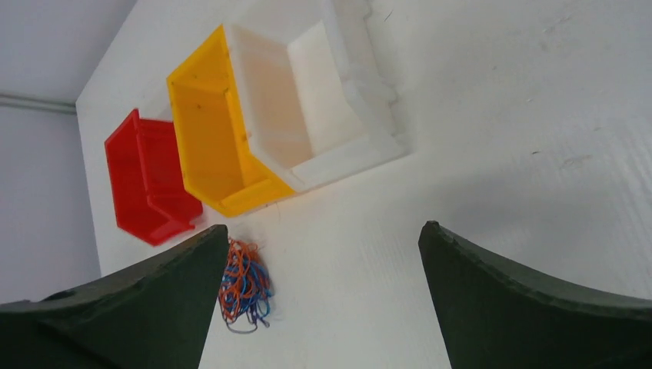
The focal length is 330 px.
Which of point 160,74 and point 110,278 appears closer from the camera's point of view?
point 110,278

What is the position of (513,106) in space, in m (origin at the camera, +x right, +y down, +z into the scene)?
(0.139, -0.060, 0.245)

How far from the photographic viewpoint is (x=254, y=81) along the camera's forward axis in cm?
33.2

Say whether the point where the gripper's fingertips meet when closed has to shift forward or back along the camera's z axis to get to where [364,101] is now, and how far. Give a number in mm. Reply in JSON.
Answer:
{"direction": "forward", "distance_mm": 102}

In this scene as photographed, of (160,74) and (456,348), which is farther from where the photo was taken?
(160,74)

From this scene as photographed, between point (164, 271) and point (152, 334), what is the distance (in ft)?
0.052

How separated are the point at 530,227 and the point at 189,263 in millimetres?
235

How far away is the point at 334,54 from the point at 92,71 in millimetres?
771

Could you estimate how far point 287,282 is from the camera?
15.48 inches

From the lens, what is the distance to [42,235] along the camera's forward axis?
0.748 metres

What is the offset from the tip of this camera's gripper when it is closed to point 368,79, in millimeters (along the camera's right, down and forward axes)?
(36, -106, 122)

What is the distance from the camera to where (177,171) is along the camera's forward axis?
48.4 cm

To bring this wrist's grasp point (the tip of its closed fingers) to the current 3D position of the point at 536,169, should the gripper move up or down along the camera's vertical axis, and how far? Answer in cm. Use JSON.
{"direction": "up", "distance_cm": 3.1}

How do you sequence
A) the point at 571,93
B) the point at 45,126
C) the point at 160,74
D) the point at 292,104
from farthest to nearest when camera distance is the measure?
the point at 45,126
the point at 160,74
the point at 292,104
the point at 571,93

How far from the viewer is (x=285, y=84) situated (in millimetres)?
364

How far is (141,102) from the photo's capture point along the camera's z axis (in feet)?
2.001

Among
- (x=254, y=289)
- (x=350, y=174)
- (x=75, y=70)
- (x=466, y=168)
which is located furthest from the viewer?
(x=75, y=70)

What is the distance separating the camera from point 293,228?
38.5 centimetres

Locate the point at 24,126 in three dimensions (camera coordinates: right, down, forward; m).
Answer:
(-0.730, -0.148, 0.796)

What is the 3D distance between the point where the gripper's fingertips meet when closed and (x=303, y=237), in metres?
0.231

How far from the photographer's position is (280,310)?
402 millimetres

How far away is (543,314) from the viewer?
2.55 inches

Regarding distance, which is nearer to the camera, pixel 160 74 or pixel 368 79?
pixel 368 79

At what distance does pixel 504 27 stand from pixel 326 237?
0.803 ft

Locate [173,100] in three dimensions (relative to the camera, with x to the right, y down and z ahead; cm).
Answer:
(-18.4, -10.5, 39.7)

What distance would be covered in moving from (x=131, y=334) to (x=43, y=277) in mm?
886

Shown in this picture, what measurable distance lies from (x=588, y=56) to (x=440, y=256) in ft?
0.647
